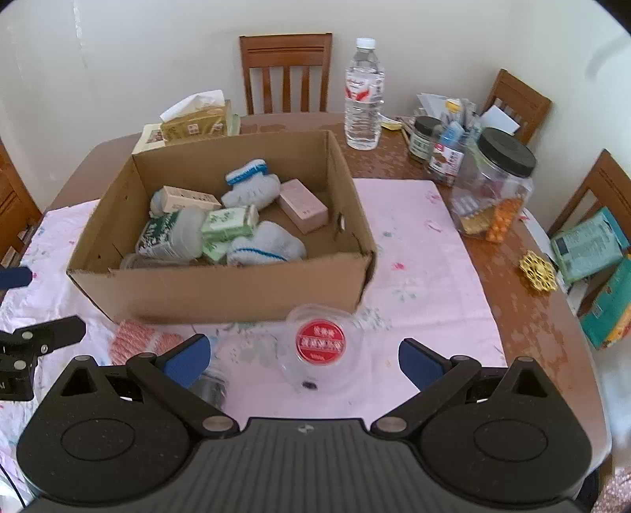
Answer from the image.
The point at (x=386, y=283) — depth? 0.336 meters
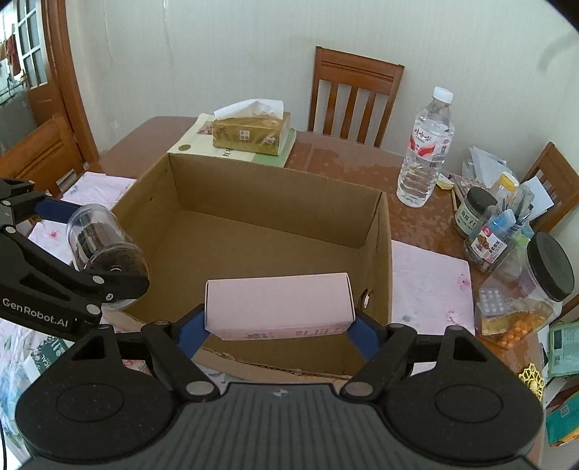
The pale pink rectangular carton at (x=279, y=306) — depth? 0.121 meters
